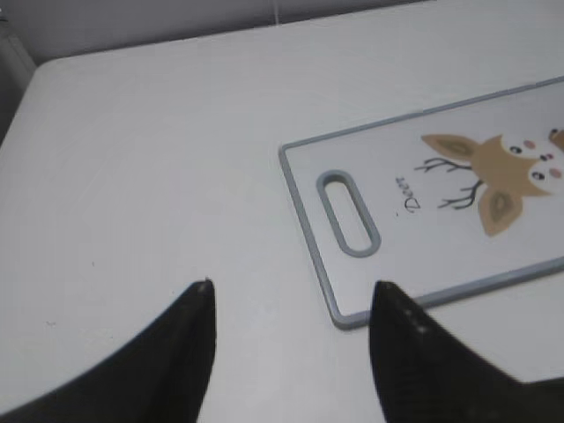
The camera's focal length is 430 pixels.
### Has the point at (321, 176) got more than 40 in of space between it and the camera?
no

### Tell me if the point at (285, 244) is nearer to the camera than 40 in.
yes

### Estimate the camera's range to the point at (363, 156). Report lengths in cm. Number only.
48.4

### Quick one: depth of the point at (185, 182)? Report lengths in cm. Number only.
49.2

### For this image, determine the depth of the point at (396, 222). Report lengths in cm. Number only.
42.3

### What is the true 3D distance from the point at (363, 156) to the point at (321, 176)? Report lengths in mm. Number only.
56

